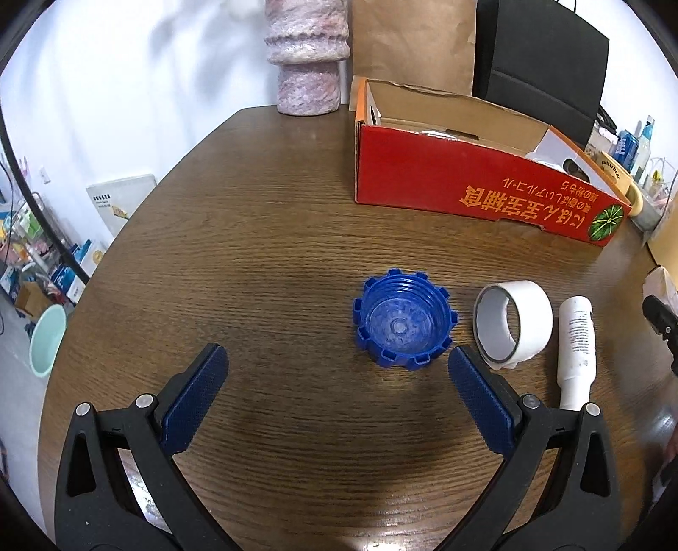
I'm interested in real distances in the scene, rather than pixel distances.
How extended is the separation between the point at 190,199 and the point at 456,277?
0.791 feet

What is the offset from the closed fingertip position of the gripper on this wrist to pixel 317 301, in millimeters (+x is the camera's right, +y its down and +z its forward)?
(-11, -16, 21)

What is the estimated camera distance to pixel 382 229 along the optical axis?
0.625ft

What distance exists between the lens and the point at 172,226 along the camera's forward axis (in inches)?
7.71

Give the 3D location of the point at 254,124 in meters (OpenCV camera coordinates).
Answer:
(-0.129, -0.224, 0.347)

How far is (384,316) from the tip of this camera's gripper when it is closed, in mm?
28

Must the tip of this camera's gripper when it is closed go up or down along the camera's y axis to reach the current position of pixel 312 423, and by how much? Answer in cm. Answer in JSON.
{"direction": "down", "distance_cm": 3.8}

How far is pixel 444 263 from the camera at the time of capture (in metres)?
0.171

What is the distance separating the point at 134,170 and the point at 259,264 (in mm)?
730

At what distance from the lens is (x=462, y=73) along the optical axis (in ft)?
0.963

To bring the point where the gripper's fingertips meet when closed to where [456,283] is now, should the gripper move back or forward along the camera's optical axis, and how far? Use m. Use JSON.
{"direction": "forward", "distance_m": 0.029}

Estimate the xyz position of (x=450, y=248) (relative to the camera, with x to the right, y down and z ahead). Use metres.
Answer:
(0.083, -0.015, 0.180)

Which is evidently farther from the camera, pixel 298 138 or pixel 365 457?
pixel 298 138

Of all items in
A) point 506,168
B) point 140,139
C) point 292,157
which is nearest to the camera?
point 506,168

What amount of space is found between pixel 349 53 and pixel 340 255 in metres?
0.350

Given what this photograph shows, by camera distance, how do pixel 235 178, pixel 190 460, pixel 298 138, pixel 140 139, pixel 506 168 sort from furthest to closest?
1. pixel 140 139
2. pixel 298 138
3. pixel 235 178
4. pixel 506 168
5. pixel 190 460

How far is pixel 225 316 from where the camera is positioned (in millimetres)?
143

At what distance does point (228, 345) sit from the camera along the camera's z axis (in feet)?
0.431

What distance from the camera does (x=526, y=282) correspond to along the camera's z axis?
111mm

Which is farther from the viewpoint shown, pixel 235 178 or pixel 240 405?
pixel 235 178

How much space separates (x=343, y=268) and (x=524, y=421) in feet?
0.438

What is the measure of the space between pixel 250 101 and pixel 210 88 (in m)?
0.098

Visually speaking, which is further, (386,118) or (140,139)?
(140,139)

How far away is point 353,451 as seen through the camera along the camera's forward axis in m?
0.099

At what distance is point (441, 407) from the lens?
11.0 centimetres

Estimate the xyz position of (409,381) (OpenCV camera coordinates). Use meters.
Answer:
(0.037, 0.057, 0.121)

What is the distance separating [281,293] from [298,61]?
327mm
